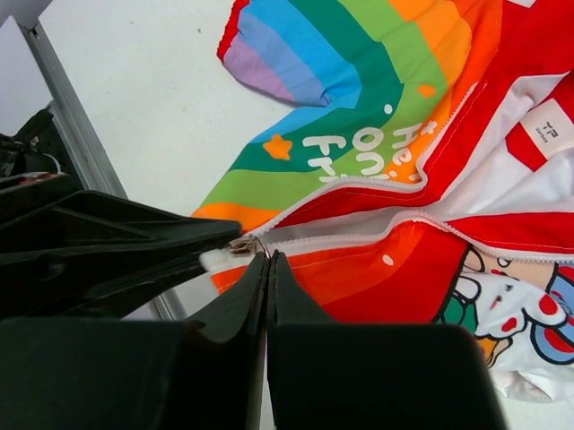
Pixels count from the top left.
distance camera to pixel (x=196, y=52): 45.0 centimetres
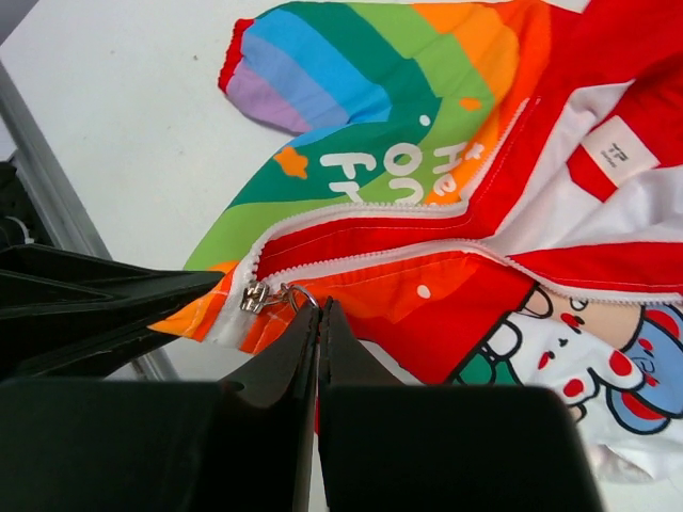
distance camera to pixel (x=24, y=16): 53.9 centimetres
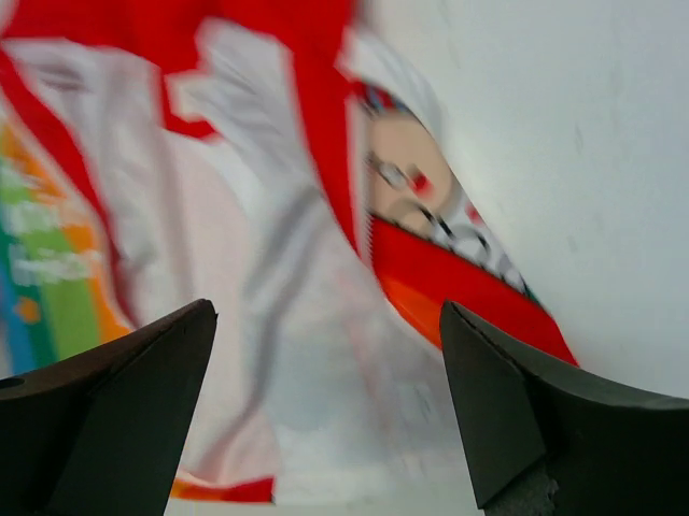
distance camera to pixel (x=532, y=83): 29.5 centimetres
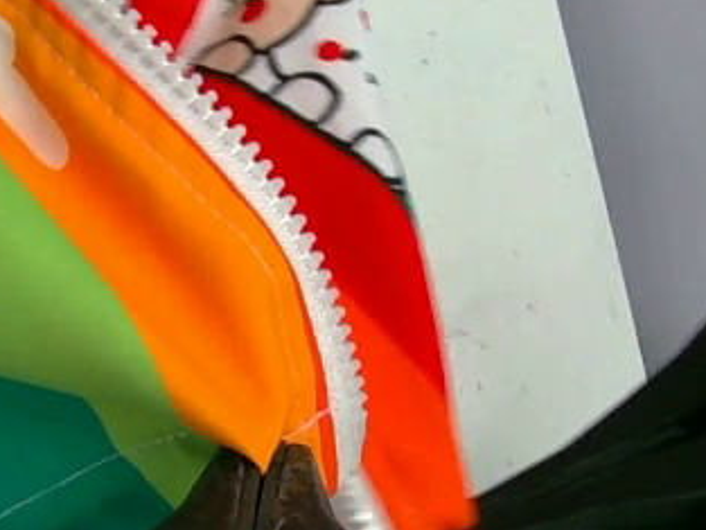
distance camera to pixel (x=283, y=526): 10.0 centimetres
